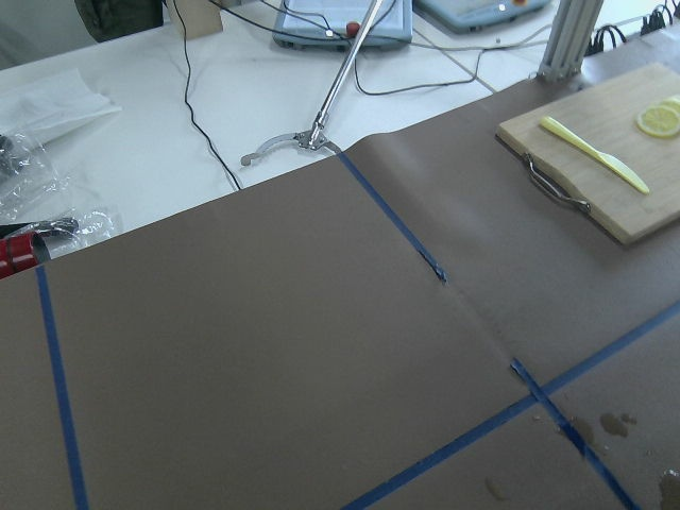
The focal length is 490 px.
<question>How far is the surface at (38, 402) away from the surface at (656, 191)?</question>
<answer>~28.7 inches.</answer>
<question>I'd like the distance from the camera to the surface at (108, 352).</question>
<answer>~19.8 inches.</answer>
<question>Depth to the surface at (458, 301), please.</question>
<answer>~21.1 inches.</answer>
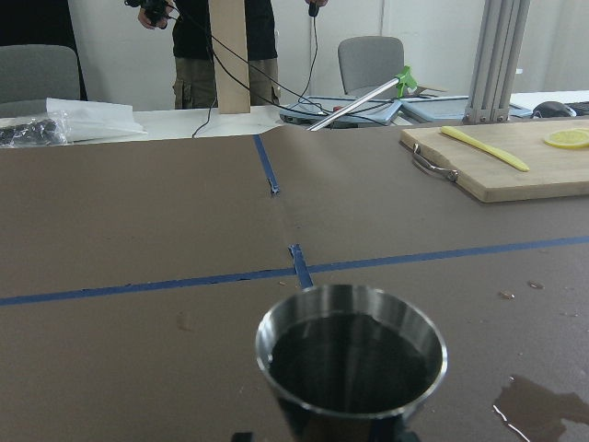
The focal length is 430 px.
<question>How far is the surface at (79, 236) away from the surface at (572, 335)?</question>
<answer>~16.0 inches.</answer>
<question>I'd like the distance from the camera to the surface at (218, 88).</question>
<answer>~48.0 inches.</answer>
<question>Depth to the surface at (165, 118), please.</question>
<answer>~48.1 inches.</answer>
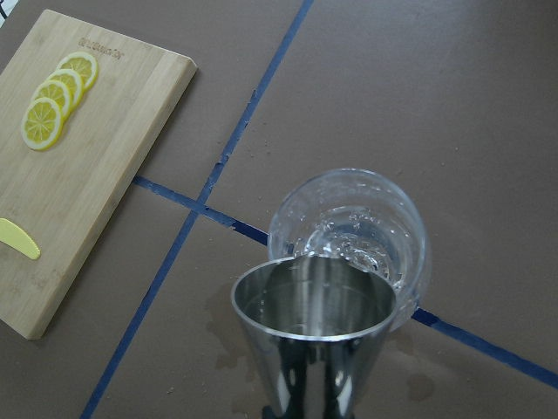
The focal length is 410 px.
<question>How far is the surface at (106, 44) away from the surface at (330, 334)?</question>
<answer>~17.1 inches.</answer>
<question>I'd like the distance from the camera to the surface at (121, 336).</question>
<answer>~15.3 inches.</answer>
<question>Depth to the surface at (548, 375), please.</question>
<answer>~11.7 inches.</answer>
